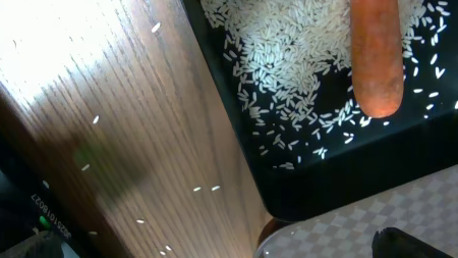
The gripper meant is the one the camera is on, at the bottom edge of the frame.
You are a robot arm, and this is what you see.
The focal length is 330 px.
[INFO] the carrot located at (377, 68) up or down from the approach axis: up
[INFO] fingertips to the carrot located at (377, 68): 14.8 cm
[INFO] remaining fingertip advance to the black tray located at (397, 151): 14.2 cm
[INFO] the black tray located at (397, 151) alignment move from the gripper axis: right by 13.4 cm; down by 5.0 cm
